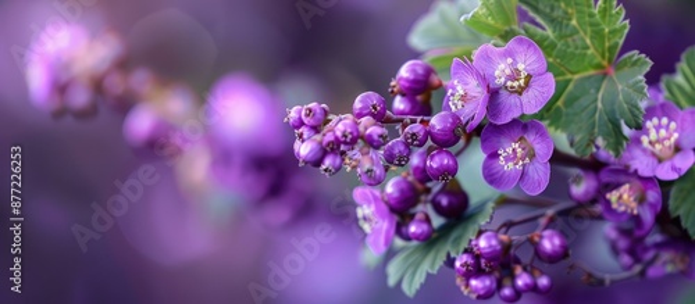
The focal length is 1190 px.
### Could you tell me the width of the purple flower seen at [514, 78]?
Around 17 millimetres, I'd say.

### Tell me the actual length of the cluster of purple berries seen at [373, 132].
Somewhere around 37 millimetres.

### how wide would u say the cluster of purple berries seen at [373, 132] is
25 millimetres or so.

